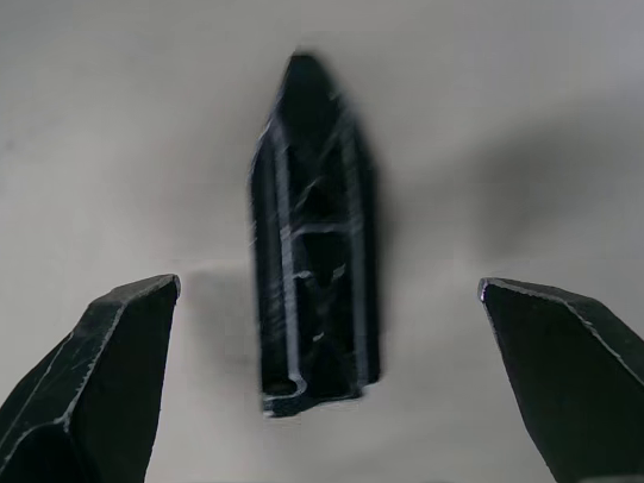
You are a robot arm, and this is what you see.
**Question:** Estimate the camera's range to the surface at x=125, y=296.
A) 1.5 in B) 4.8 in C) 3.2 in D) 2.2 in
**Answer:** C) 3.2 in

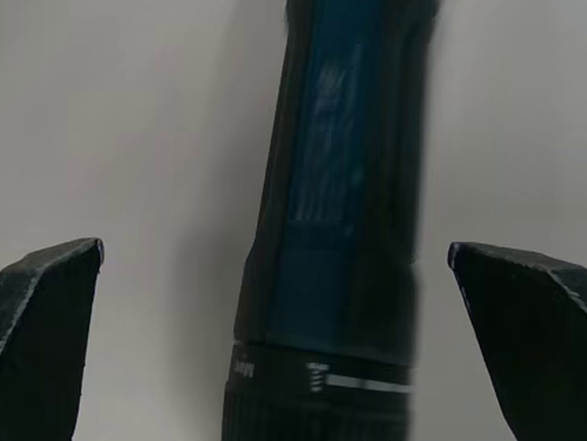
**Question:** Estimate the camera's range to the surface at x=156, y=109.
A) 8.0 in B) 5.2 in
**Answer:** B) 5.2 in

